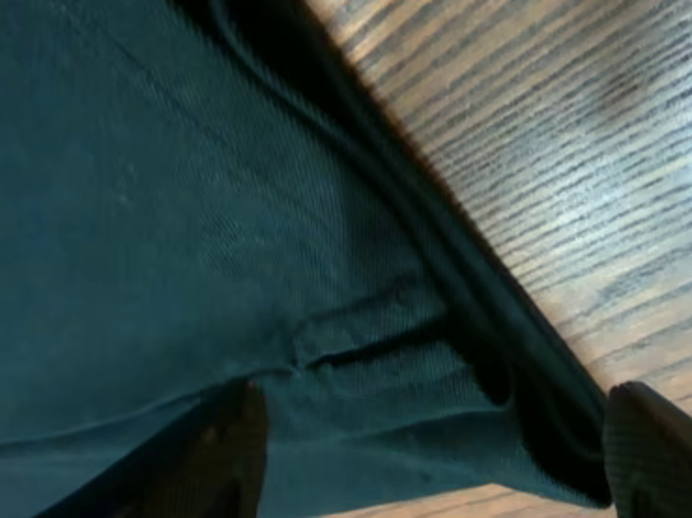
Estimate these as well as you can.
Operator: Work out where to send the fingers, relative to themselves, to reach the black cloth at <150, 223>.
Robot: left by 6.7 cm, then up by 0.5 cm, then forward by 5.3 cm
